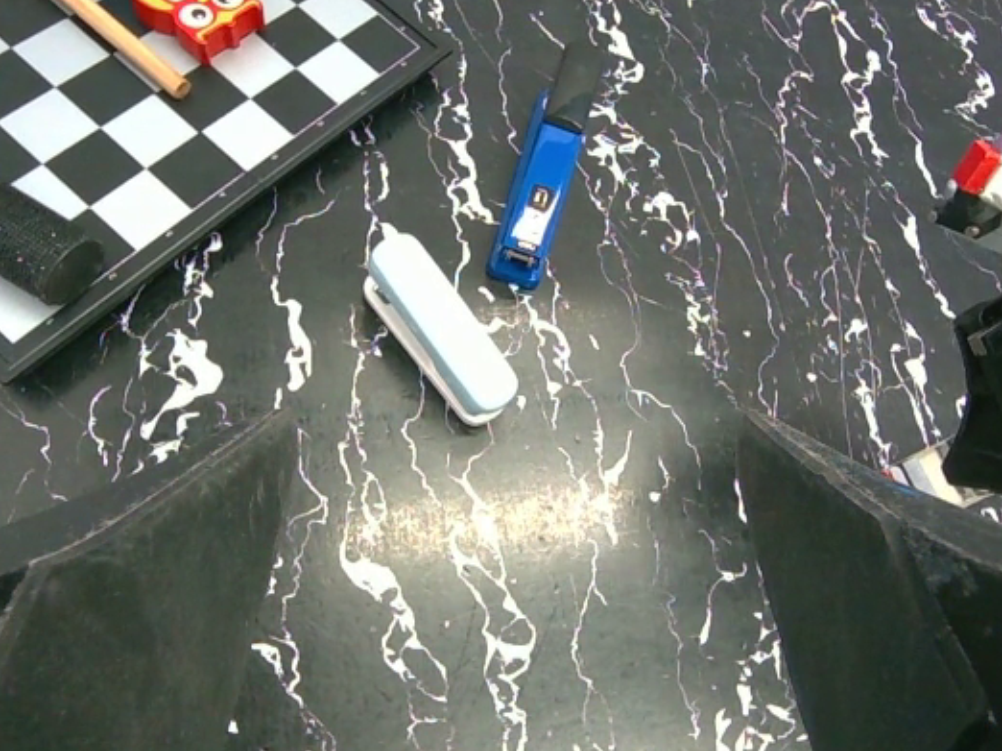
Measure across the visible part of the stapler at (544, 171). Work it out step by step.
True size ≈ 15.3 cm
Edge pixels: (512, 282), (582, 42)
Size in the image = √((582 − 512)² + (282 − 42)²) = 250 px
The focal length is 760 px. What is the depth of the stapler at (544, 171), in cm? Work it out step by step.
Distance from the camera = focal length × true size ÷ size in the image = 760 × 15.3 ÷ 250 = 46.5 cm
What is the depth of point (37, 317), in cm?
35.9
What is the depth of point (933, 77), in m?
0.61
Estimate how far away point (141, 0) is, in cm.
42.4
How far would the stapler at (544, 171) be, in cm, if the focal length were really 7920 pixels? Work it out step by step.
Distance from the camera = focal length × true size ÷ size in the image = 7920 × 15.3 ÷ 250 = 484.7 cm
